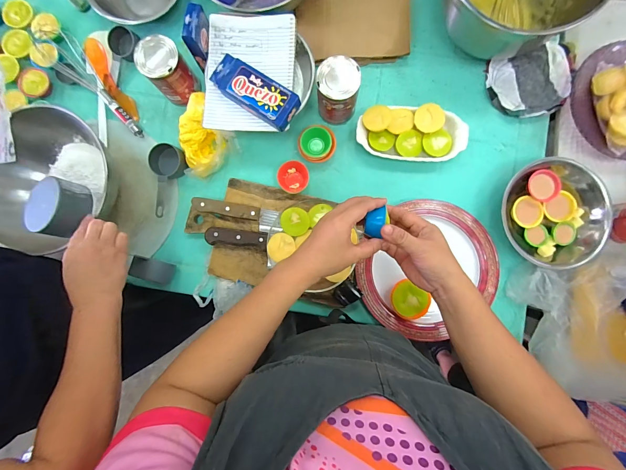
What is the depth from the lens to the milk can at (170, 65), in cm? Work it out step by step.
Opposite edges: (139, 40), (193, 92)
Physical size across the line of sight ≈ 13.5 cm
Size in the image = √((193 - 139)² + (92 - 40)²) = 75 px
Focal length ≈ 290 px
Distance from the camera = focal length · physical size / size in the image = 290 · 13.5 / 75 = 52.2 cm
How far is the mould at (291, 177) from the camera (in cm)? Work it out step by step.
Opposite edges: (293, 160), (293, 194)
Physical size across the line of sight ≈ 6.4 cm
Size in the image = 194 - 160 = 34 px
Distance from the camera = focal length · physical size / size in the image = 290 · 6.4 / 34 = 54.6 cm
